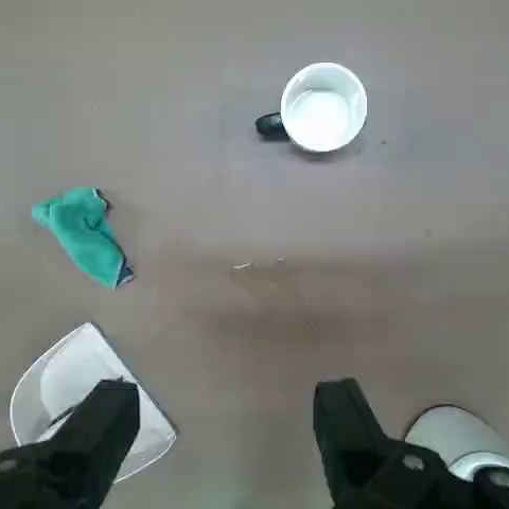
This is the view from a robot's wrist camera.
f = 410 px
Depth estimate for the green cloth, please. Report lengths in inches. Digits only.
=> 21.0
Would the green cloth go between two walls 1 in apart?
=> no
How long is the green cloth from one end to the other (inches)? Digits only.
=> 5.8
